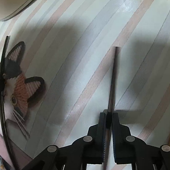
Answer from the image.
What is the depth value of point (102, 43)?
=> 12 cm
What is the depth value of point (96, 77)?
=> 13 cm
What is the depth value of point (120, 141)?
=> 8 cm
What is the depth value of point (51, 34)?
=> 14 cm
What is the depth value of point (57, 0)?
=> 13 cm
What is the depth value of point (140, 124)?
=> 12 cm
